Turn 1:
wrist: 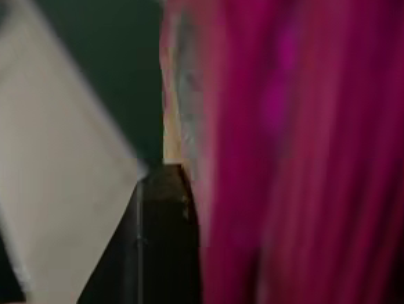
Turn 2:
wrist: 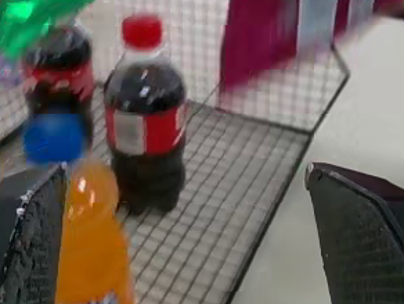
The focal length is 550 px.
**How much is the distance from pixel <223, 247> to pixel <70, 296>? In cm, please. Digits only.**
14.5

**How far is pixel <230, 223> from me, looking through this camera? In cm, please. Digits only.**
42.1

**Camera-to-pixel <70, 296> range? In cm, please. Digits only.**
28.4

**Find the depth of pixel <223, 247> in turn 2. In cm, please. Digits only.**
40.3

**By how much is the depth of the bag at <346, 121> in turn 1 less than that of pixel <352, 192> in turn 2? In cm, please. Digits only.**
3.3

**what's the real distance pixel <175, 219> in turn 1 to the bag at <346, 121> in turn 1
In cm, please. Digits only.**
2.7

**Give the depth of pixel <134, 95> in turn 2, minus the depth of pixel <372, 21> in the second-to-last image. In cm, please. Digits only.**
31.1

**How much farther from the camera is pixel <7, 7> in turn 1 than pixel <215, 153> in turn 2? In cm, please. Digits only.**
12.8

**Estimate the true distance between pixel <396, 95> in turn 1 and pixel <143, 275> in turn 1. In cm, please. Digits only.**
3.4

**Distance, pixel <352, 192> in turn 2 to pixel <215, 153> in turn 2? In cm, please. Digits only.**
39.4

